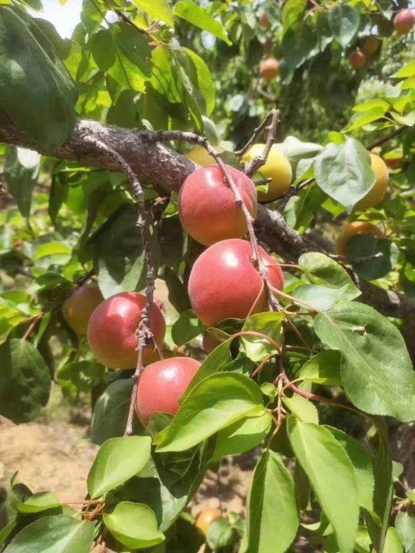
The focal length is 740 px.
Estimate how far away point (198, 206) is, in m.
0.420
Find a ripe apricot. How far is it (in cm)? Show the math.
Pixel: (229, 282)
Endpoints: (191, 303), (272, 259)
Apparent span = sqrt((272 - 191)^2 + (303 - 259)^2) = 92 px
Physical span: about 4.8 cm
Depth = focal length * physical span / apparent span = 740 * 4.8 / 92 = 38.6 cm
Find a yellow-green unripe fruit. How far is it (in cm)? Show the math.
Pixel: (272, 172)
Endpoints: (260, 144), (281, 195)
Apparent span = sqrt((281 - 260)^2 + (195 - 144)^2) = 55 px
Physical span: about 4.4 cm
Depth = focal length * physical span / apparent span = 740 * 4.4 / 55 = 59.2 cm
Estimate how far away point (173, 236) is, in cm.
53.5
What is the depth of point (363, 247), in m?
0.617
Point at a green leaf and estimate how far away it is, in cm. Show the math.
Pixel: (210, 410)
Endpoints: (156, 450), (253, 382)
Apparent span = sqrt((253 - 156)^2 + (450 - 382)^2) = 118 px
Physical span: about 5.4 cm
Depth = focal length * physical span / apparent span = 740 * 5.4 / 118 = 33.9 cm
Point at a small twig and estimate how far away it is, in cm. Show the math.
Pixel: (149, 275)
Endpoints: (118, 153), (131, 435)
Apparent span = sqrt((131 - 118)^2 + (435 - 153)^2) = 282 px
Physical span: about 15.9 cm
Depth = focal length * physical span / apparent span = 740 * 15.9 / 282 = 41.7 cm
